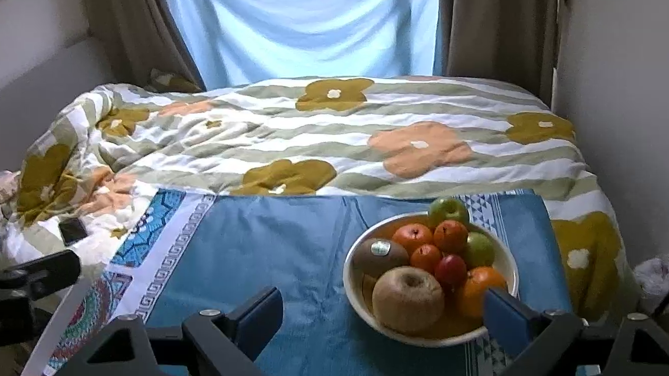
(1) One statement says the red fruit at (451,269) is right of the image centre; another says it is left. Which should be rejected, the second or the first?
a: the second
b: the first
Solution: a: the second
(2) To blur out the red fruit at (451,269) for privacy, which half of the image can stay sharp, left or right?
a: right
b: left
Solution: b: left
